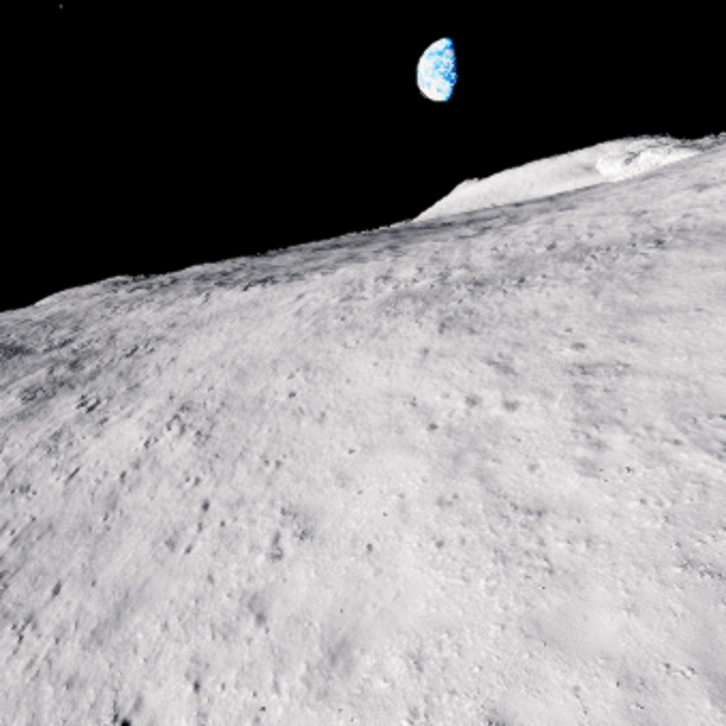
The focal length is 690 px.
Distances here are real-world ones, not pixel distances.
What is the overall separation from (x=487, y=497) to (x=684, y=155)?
201ft

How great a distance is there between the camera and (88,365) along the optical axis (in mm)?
30792

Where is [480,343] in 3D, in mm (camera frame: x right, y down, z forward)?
(2573, -540, 16674)

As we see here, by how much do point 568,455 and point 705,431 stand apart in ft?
5.74

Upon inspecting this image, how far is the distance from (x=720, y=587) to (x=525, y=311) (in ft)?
33.5

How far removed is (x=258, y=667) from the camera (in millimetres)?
9148

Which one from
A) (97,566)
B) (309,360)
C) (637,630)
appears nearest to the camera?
(637,630)

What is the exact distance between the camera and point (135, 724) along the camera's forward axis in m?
8.87

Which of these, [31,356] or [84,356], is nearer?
[84,356]

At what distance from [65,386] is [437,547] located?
21.9 m

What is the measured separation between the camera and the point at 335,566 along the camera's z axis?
10511mm

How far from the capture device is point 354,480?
12623 millimetres

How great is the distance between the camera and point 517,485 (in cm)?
1082

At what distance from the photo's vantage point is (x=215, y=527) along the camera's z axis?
41.6 feet

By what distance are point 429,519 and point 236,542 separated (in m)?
3.39

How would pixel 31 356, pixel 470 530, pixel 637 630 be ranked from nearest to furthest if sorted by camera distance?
pixel 637 630 < pixel 470 530 < pixel 31 356

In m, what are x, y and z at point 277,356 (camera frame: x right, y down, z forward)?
(-2.85, -0.25, 22.11)

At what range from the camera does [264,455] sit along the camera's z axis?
14896mm

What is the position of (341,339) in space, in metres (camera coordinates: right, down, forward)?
(-0.78, -0.79, 21.56)

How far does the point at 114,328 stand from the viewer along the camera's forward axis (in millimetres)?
41900

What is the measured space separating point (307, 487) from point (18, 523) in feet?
24.5

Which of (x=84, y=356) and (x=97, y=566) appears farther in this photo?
(x=84, y=356)

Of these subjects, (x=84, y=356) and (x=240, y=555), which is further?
(x=84, y=356)
